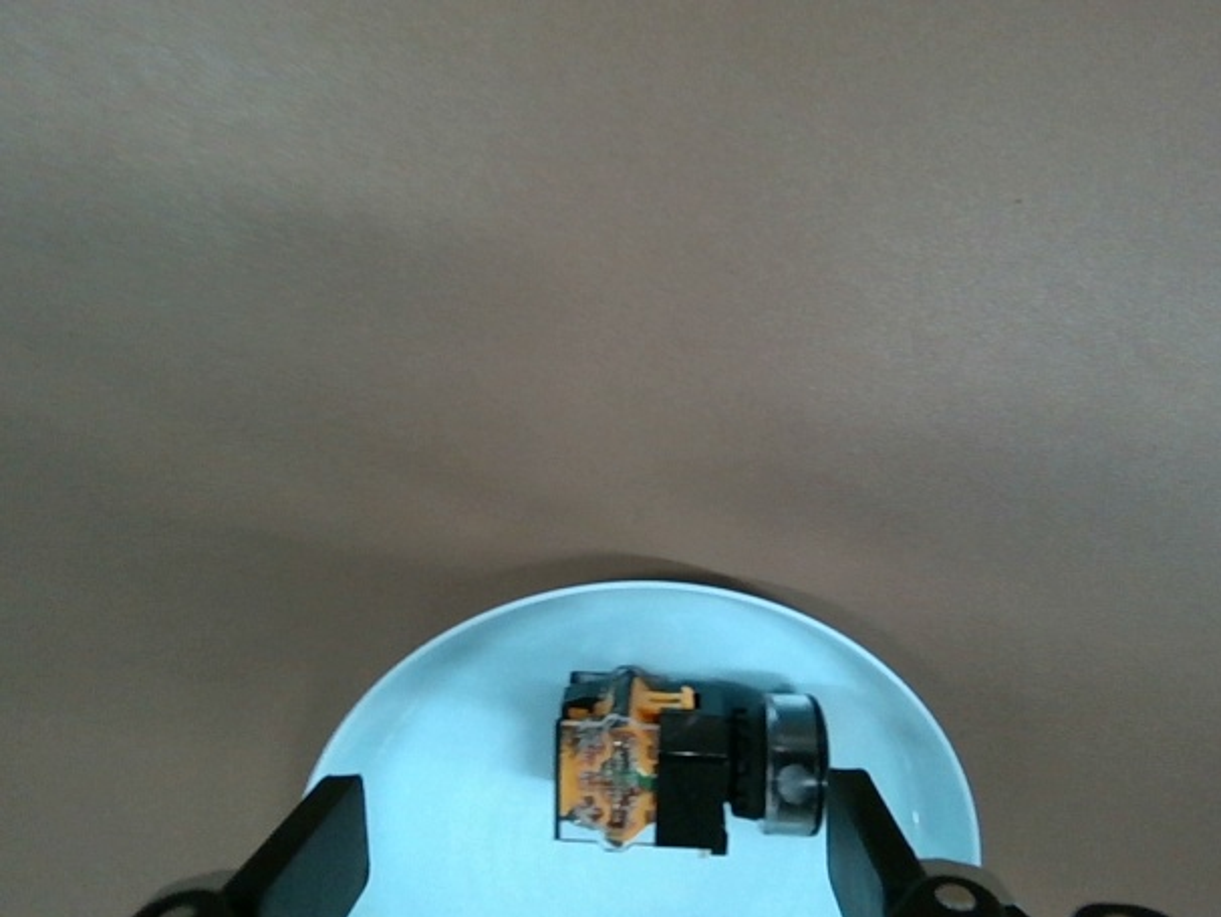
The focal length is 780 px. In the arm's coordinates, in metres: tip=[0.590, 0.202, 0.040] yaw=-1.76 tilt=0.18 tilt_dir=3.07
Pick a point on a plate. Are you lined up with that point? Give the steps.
Plate: at (444, 764)
Spot straight below the gripper: (605, 725)
Error right in the image ~ -0.047 m
Error up in the image ~ -0.026 m
Image right, in the arm's axes = (cos(yaw), sin(yaw)) = (cos(-1.76), sin(-1.76)) = (-0.188, -0.982)
Image up, in the arm's axes = (-sin(yaw), cos(yaw)) = (0.982, -0.188)
Move = error right * image right + error up * image up = -0.047 * (-0.188, -0.982) + (-0.026) * (0.982, -0.188) = (-0.017, 0.051) m
Target = tip + move = (0.590, 0.202) + (-0.017, 0.051) = (0.573, 0.253) m
Distance to move = sqrt((-0.017)**2 + 0.051**2) = 0.054 m
Lined up (within 0.02 m)? 0.054 >= 0.02, so no
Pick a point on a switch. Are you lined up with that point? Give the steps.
Switch: at (688, 776)
Spot straight below the gripper: (605, 725)
Error right in the image ~ 0.020 m
Error up in the image ~ -0.013 m
Image right, in the arm's axes = (cos(yaw), sin(yaw)) = (cos(-1.76), sin(-1.76)) = (-0.188, -0.982)
Image up, in the arm's axes = (-sin(yaw), cos(yaw)) = (0.982, -0.188)
Move = error right * image right + error up * image up = 0.020 * (-0.188, -0.982) + (-0.013) * (0.982, -0.188) = (-0.017, -0.017) m
Target = tip + move = (0.590, 0.202) + (-0.017, -0.017) = (0.573, 0.185) m
Distance to move = sqrt((-0.017)**2 + (-0.017)**2) = 0.024 m
Lined up (within 0.02 m)? 0.024 >= 0.02, so no
